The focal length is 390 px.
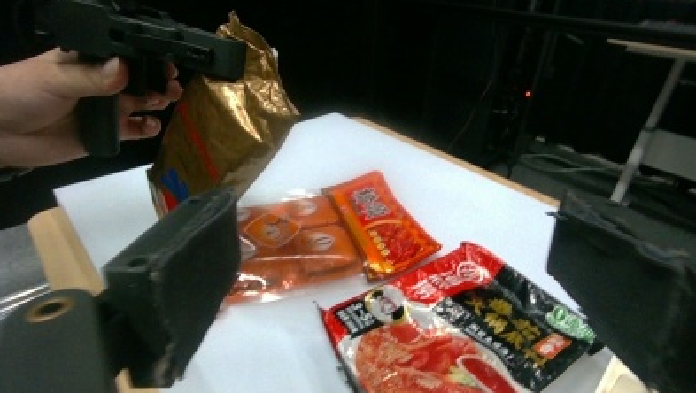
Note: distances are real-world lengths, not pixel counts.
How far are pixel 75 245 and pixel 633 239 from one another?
1.764 feet

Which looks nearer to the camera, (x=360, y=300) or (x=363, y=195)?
(x=360, y=300)

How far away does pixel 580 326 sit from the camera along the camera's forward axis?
0.319 meters

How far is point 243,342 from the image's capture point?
33.2 centimetres

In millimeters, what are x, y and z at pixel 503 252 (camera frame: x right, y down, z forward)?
(181, 65, 444)

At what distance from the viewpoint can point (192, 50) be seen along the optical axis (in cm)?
23.9

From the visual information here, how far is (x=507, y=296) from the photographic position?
359 mm

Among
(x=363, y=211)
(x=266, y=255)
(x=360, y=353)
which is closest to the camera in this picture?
(x=360, y=353)

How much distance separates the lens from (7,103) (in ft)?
0.827

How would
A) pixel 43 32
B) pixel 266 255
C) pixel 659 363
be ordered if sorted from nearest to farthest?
pixel 659 363
pixel 43 32
pixel 266 255

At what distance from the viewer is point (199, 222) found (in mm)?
78

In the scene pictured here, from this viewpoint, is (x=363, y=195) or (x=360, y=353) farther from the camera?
(x=363, y=195)

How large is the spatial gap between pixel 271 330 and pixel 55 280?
0.252 metres

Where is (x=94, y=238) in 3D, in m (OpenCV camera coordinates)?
(-0.289, 0.048, 0.444)

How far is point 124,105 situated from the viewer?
0.295m

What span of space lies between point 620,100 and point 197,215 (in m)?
2.327

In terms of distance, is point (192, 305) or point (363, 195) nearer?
point (192, 305)

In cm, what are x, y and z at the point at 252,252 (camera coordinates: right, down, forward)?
(-9.7, 5.7, 39.6)

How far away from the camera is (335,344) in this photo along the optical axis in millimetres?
295

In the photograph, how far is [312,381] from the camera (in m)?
0.304

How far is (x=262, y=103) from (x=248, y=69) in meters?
0.026

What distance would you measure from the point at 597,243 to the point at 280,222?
38.8cm

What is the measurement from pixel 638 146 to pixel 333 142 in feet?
4.624
